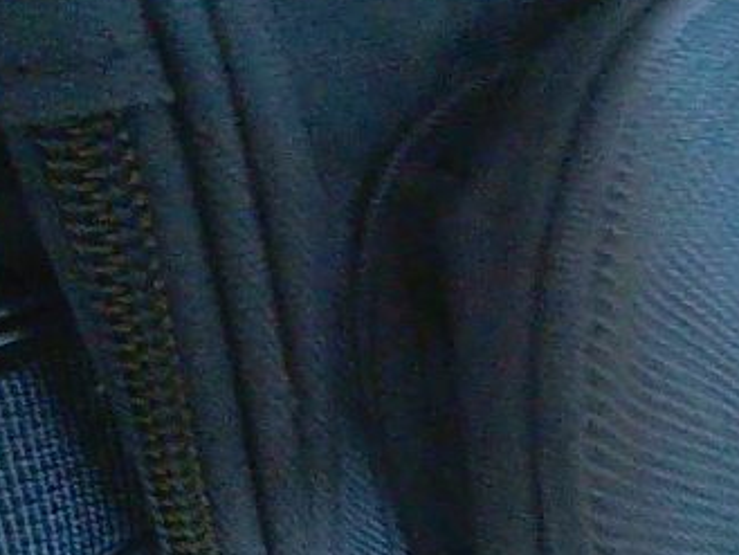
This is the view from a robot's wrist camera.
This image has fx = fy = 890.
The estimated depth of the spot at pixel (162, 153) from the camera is 7.7 centimetres.
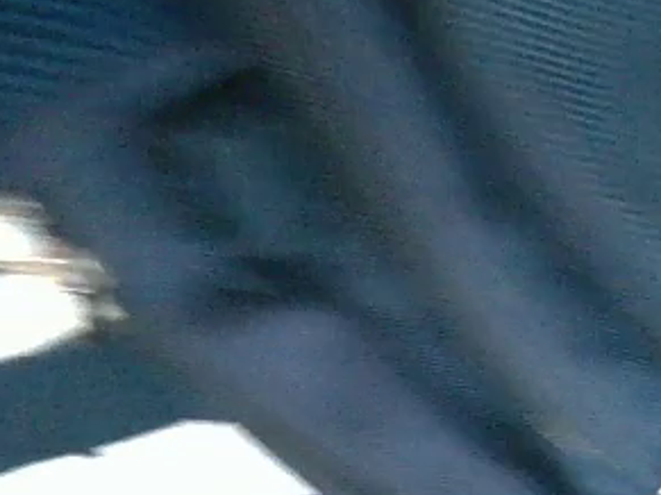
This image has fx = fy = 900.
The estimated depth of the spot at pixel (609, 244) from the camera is 15.2 centimetres.
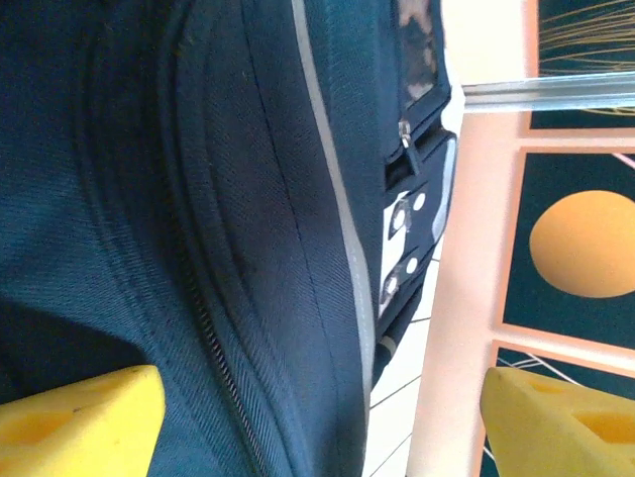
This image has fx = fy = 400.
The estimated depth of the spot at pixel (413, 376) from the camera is 65.0 centimetres.
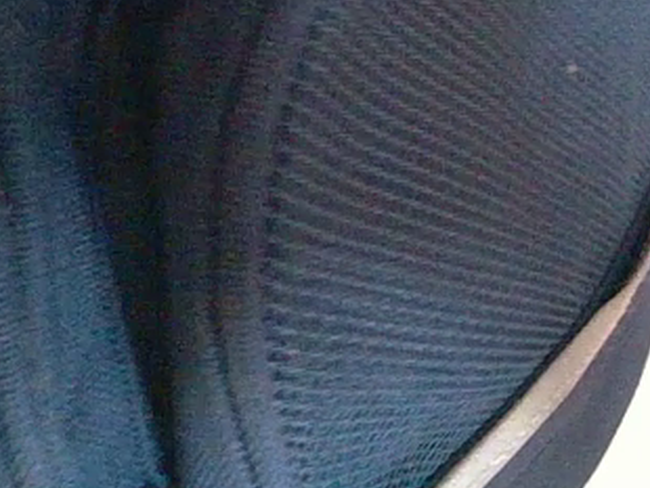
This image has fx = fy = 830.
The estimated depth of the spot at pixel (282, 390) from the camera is 10.2 centimetres.
